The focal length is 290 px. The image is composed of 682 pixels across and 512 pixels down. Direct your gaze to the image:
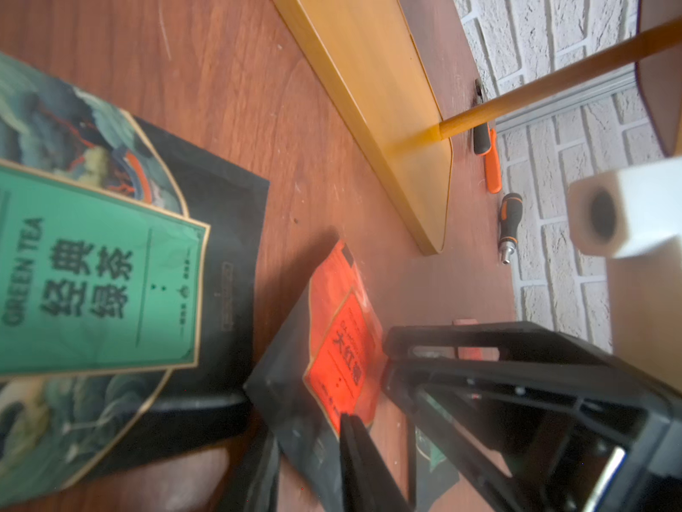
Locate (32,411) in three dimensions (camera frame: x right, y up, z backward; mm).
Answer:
(-58, -28, -48)

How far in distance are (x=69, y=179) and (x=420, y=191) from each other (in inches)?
7.92

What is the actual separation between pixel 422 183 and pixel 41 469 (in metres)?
0.228

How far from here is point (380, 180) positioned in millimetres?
186

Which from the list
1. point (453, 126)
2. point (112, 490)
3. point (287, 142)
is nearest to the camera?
point (112, 490)

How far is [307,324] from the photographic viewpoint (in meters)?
0.105

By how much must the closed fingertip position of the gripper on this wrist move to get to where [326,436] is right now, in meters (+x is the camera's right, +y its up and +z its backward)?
(0.004, -0.009, -0.009)

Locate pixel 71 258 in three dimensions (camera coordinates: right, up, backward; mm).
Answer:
(-57, 0, -55)

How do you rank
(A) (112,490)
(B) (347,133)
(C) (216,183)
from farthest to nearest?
(B) (347,133) > (C) (216,183) > (A) (112,490)

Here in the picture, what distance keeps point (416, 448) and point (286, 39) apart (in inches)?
8.50

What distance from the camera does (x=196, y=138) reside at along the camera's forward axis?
87mm

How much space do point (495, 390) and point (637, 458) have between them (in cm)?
4.1

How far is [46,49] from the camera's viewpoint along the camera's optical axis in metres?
0.060

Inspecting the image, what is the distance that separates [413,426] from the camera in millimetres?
177

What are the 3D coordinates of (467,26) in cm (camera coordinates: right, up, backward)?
(21.6, 37.4, -53.6)

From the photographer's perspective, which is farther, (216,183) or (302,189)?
(302,189)

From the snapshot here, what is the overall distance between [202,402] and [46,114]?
0.074m

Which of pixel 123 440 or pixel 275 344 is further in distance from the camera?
pixel 275 344

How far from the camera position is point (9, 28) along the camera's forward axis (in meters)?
0.055

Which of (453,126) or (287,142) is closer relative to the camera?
(287,142)

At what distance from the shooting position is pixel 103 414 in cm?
5.6

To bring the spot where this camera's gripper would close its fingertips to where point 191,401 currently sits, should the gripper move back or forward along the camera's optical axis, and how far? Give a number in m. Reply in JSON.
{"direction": "back", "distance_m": 0.021}

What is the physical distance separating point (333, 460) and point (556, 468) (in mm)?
79

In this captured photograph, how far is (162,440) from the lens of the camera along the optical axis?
66 millimetres

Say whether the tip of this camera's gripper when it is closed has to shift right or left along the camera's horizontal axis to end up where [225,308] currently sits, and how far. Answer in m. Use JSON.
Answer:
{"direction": "left", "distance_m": 0.026}

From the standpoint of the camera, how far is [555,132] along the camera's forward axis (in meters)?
0.685

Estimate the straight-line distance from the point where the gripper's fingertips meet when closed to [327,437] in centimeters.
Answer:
1.4
